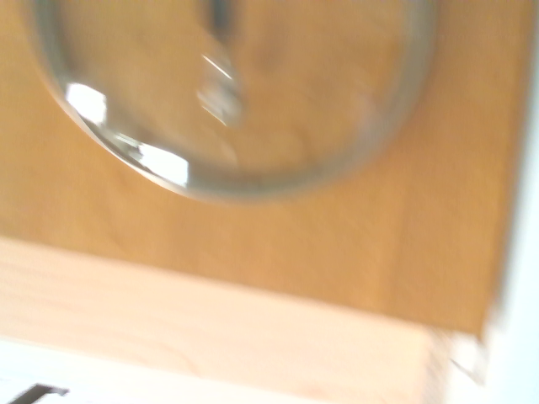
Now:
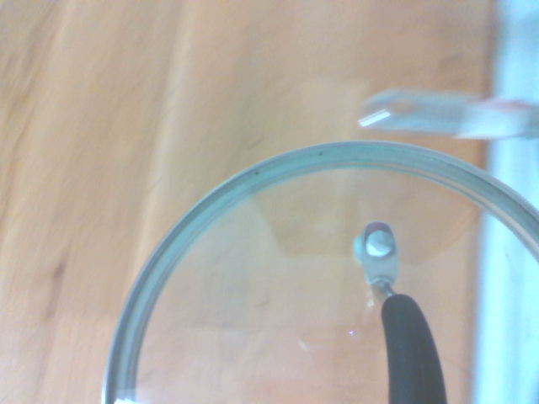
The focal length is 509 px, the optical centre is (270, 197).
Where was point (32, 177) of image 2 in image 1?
out of view
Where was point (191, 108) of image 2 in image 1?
out of view
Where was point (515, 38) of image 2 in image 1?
out of view
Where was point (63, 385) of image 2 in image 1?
out of view
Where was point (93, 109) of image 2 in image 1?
out of view
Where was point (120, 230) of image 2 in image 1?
out of view
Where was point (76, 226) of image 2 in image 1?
out of view
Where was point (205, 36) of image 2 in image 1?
out of view
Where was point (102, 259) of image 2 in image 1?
out of view
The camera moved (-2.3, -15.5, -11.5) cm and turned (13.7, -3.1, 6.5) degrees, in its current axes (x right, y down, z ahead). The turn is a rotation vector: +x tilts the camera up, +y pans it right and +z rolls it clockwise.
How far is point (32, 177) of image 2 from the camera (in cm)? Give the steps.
Match in image 1: out of view, so can't triangulate
Depth by eye ≈ 40.8 cm
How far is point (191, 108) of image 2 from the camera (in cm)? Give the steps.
Match in image 1: out of view, so can't triangulate
Depth by eye ≈ 41.6 cm
